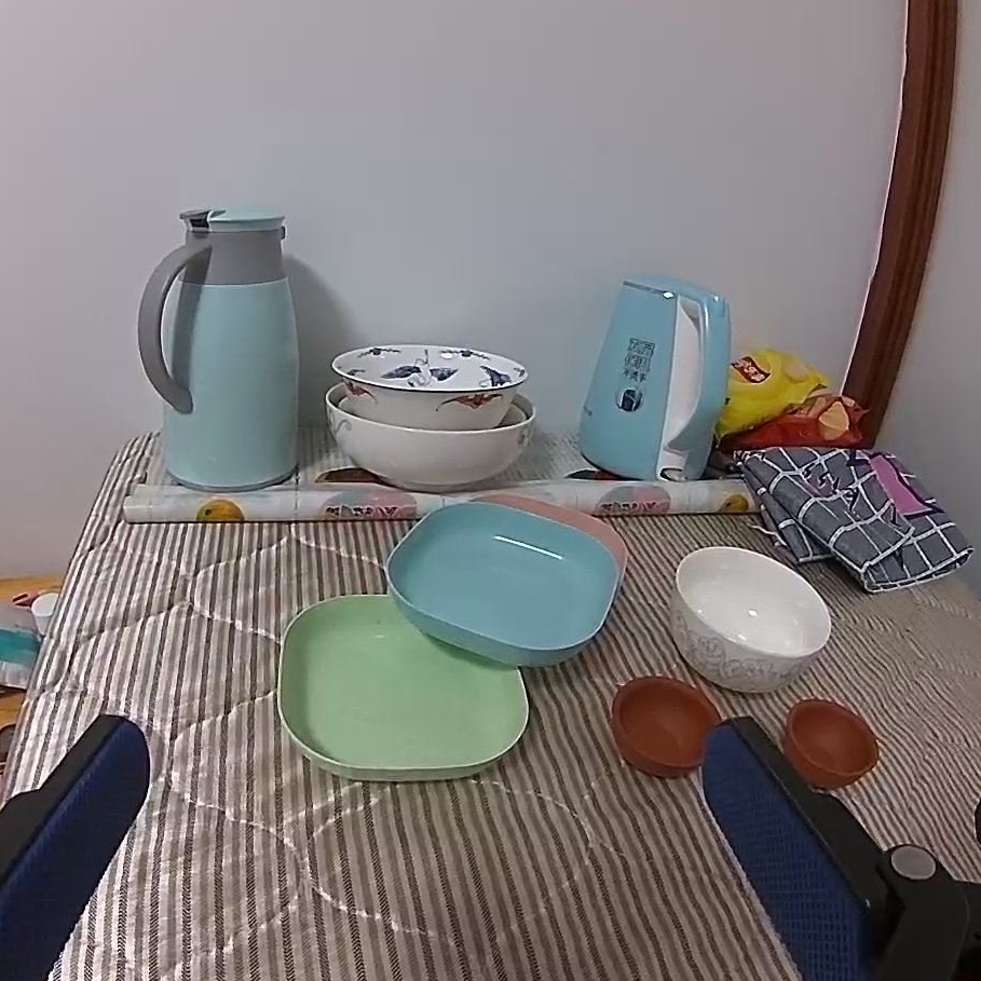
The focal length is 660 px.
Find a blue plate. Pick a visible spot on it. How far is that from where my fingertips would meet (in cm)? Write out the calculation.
Where the fingertips would meet: at (427, 705), depth: about 13.1 cm
Blue plate: at (502, 585), depth: about 45.0 cm
Forward = object depth - fingertip depth = 45.0 - 13.1 = 31.9 cm
Right of the fingertips: about 5.0 cm
Down from the fingertips: about 0.1 cm
Distance = sqrt(forward^2 + right^2 + down^2) = sqrt(31.9^2 + 5.0^2 + 0.1^2) = 32.3 cm
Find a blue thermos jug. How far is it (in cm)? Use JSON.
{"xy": [228, 354], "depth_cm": 51.5}
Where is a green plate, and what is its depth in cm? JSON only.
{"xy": [400, 687], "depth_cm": 40.1}
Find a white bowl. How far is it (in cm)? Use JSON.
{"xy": [750, 617], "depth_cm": 46.3}
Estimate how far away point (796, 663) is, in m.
0.377
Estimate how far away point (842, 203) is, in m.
0.686
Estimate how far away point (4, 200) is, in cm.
49.7
